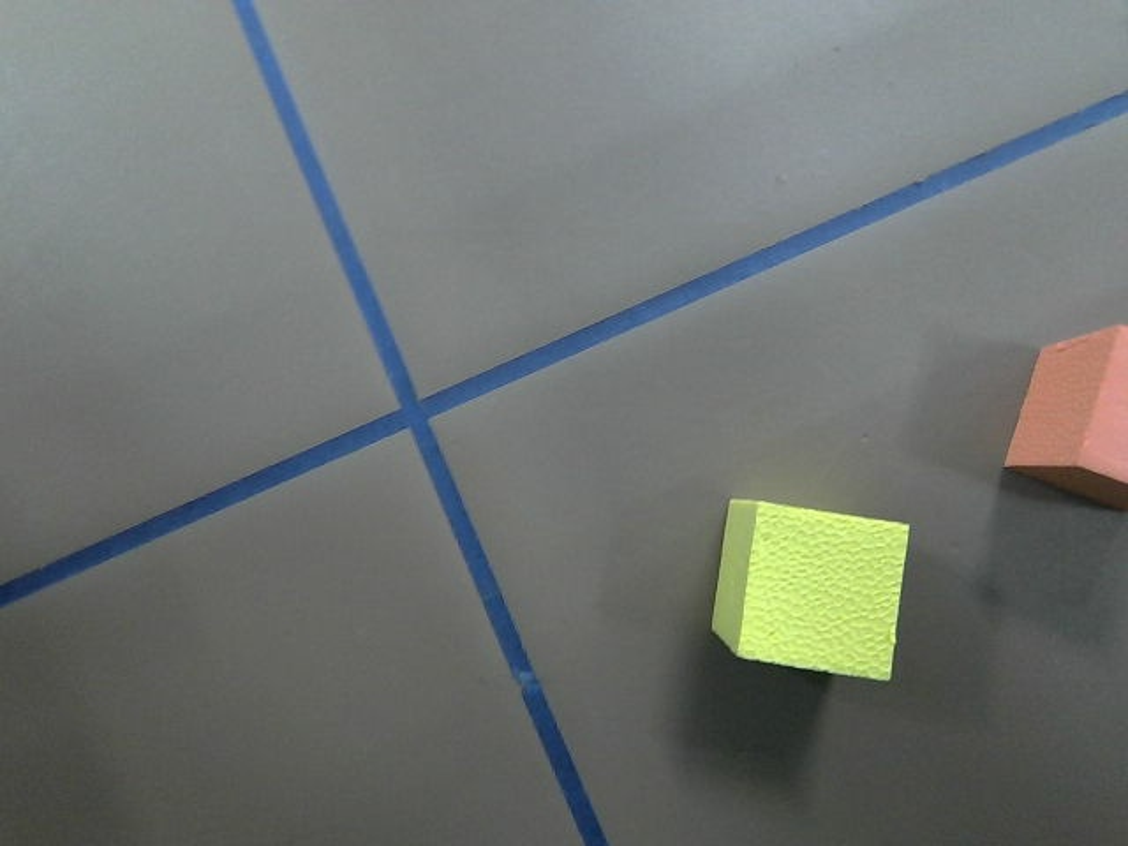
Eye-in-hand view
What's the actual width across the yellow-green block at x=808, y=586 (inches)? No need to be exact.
3 in

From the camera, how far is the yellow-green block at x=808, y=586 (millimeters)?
319 mm

